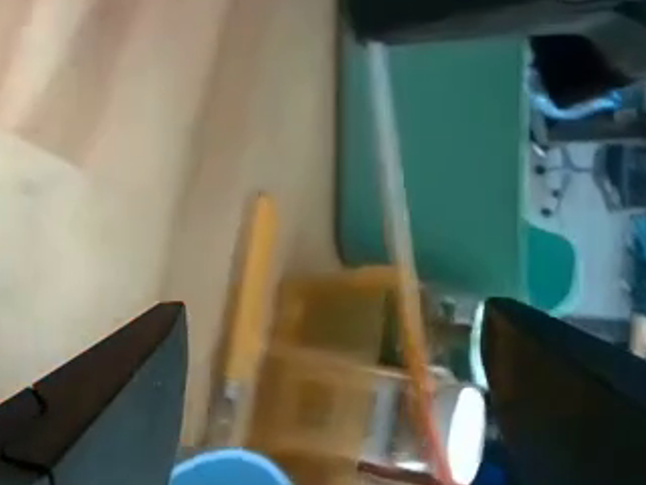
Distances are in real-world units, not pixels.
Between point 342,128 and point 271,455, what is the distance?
201mm

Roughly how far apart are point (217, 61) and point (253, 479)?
0.614 feet

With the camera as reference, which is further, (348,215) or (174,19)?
(348,215)

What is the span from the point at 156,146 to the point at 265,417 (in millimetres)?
152

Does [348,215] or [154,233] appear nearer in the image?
[154,233]

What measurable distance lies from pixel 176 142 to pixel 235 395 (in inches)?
5.12

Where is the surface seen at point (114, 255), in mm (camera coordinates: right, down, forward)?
(-83, 5, 259)

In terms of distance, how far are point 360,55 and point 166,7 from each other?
155mm

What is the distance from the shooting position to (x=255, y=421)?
34.5 centimetres

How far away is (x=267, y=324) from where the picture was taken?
0.356 meters

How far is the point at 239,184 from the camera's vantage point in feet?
1.081

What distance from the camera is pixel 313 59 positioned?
1.266 ft

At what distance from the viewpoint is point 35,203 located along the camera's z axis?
0.740 ft

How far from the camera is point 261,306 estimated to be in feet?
1.141

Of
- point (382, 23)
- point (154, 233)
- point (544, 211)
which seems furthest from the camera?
point (544, 211)

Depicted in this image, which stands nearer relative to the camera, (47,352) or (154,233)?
(47,352)

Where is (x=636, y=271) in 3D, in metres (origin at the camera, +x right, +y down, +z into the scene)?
(2.208, 0.203, 4.766)

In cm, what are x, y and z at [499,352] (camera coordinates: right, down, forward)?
(3.0, 1.8, 11.4)

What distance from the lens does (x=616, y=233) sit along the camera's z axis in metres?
4.832

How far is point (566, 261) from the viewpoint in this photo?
0.498 meters

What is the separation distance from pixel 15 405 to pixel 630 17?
5.43 inches

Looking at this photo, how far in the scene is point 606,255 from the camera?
192.35 inches

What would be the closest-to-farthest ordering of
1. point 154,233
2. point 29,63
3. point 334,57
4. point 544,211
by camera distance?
point 29,63 → point 154,233 → point 334,57 → point 544,211
